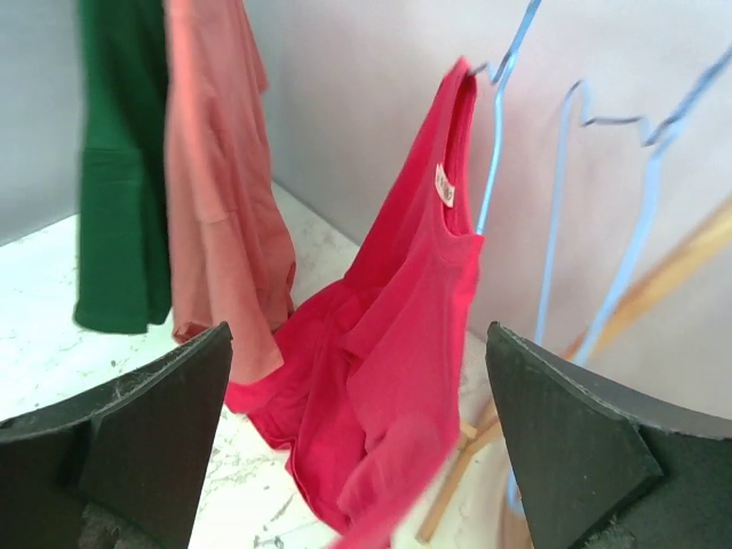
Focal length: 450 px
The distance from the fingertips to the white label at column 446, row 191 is 24.3 cm.
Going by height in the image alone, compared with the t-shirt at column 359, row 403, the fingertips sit higher.
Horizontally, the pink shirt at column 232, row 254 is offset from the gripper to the left.
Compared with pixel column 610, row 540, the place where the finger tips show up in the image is higher.
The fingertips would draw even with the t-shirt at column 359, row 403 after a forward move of 13.4 cm.
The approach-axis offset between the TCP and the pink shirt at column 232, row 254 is 16.2 cm.
